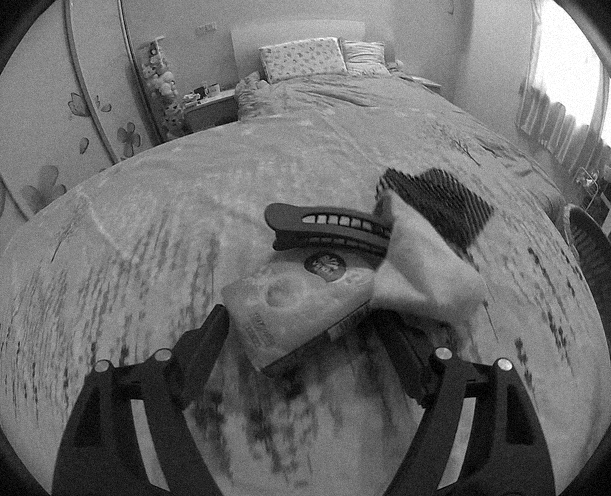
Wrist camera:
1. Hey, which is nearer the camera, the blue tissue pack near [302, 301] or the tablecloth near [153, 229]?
The blue tissue pack.
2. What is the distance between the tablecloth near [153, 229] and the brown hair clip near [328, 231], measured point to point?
Approx. 15.4 cm.
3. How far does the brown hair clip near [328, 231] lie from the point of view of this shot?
Approx. 11.9 cm.
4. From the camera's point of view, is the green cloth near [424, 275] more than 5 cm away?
Yes.
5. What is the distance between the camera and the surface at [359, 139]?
Approx. 24.2 cm.
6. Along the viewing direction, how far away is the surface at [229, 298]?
Approx. 11.0 cm.
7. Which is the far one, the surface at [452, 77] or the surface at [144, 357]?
The surface at [452, 77].
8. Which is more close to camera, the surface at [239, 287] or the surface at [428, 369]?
The surface at [428, 369].
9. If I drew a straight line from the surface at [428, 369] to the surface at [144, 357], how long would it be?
Approx. 14.7 cm.
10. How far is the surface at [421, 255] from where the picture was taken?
Approx. 9.3 cm.
